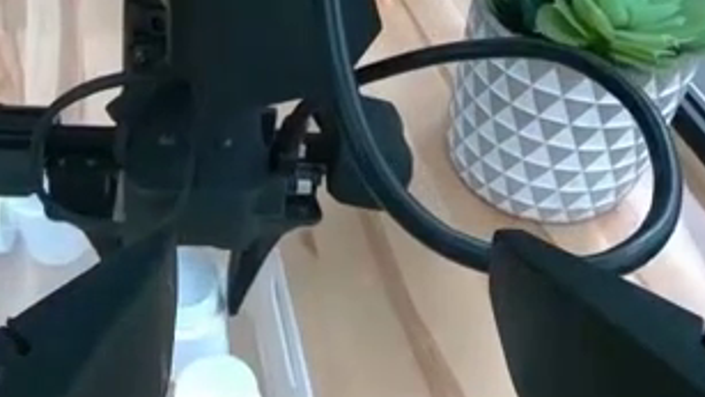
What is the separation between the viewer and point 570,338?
0.092 meters

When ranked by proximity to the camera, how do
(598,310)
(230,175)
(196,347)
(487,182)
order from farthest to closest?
(487,182) → (196,347) → (230,175) → (598,310)

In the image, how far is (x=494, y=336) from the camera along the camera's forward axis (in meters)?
0.438

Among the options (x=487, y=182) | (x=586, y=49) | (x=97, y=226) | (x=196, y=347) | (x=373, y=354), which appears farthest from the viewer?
(x=487, y=182)

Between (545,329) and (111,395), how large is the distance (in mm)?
54

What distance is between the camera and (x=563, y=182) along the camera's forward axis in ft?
1.497

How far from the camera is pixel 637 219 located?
49.9 cm

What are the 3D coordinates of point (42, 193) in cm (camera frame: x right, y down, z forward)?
(-12.6, -0.2, 29.4)

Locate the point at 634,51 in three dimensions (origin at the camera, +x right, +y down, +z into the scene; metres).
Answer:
(0.141, -0.075, 0.388)

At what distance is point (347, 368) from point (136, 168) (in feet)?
0.674

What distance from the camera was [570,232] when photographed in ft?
1.597

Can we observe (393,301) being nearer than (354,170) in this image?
No

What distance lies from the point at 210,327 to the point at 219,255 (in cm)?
3.5

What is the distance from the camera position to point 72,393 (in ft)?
0.203

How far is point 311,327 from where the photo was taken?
430 mm

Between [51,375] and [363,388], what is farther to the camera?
[363,388]

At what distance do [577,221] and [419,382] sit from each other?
0.505ft

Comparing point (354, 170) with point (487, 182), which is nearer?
point (354, 170)

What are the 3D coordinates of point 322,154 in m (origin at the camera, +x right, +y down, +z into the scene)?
(-0.013, -0.018, 0.304)

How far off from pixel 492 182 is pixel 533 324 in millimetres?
386

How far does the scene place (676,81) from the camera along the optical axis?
1.347ft

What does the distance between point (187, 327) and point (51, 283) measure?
0.416ft

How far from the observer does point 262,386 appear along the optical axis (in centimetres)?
40.6
